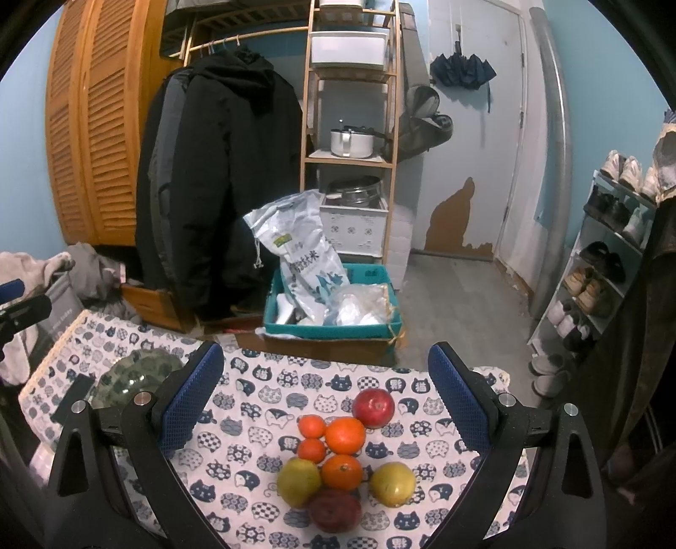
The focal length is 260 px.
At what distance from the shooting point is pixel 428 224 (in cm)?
162.3

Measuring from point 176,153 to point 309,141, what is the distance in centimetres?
47.5

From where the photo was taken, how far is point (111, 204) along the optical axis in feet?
2.310

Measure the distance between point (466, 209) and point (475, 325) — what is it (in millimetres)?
817

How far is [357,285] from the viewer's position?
0.643 metres

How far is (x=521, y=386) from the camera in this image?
30.97 inches

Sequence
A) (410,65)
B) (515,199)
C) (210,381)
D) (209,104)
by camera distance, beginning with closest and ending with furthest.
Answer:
(210,381) → (209,104) → (410,65) → (515,199)

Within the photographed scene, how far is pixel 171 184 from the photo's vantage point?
578 mm

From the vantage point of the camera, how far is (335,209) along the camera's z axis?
2.598ft

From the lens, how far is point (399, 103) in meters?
0.655

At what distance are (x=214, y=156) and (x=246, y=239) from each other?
0.815 feet

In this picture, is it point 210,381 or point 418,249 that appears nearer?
point 210,381

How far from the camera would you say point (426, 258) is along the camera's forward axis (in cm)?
169.2

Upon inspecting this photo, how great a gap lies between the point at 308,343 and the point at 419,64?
949 mm

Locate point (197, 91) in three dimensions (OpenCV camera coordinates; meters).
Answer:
(-0.346, -0.485, 0.505)

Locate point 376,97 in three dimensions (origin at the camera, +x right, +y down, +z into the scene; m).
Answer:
(0.199, -0.707, 0.865)

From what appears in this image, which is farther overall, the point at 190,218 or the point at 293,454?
the point at 190,218
